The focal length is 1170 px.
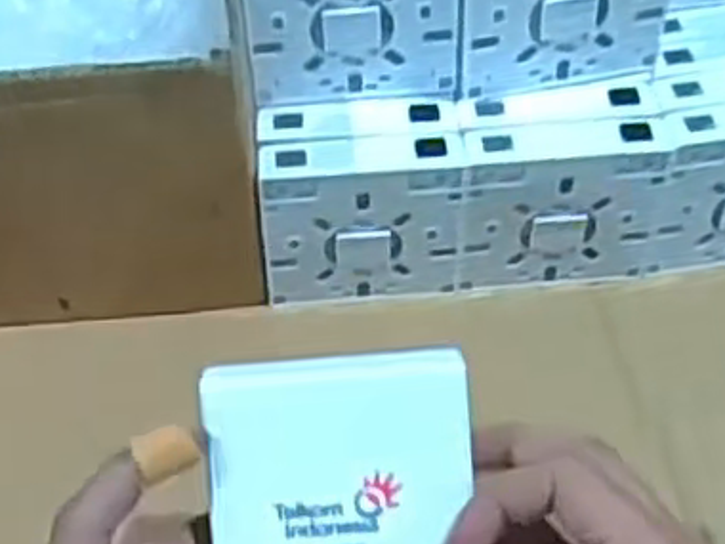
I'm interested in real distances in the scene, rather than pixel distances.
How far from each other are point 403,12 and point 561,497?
0.211 m

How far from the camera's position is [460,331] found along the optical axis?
1.747ft

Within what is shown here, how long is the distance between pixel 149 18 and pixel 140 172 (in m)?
0.067

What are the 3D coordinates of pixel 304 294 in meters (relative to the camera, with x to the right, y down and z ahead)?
(-0.027, 0.010, 0.542)

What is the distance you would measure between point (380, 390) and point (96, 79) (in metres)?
0.156

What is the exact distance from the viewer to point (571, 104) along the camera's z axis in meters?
0.503

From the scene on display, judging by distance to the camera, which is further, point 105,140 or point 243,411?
point 105,140

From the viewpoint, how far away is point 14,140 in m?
0.448

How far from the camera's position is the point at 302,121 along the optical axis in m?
0.500

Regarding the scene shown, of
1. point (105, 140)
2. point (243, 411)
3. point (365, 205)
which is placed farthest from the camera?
point (365, 205)

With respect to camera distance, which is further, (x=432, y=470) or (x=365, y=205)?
(x=365, y=205)

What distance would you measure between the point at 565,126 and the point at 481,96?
3.8cm

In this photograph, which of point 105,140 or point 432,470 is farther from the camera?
point 105,140

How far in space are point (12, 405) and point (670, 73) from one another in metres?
0.323

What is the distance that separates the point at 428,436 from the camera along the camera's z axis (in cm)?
38.1

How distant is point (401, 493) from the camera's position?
14.99 inches

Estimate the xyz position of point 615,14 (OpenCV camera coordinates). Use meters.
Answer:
(0.105, -0.107, 0.484)

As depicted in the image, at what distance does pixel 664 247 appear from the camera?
54.2 cm

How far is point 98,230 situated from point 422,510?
197 mm

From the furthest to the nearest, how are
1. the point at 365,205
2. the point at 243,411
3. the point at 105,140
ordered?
the point at 365,205
the point at 105,140
the point at 243,411

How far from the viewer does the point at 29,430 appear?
509 mm

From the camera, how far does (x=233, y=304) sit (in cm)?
53.8

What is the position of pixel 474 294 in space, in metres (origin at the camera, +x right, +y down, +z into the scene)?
(0.051, 0.010, 0.545)
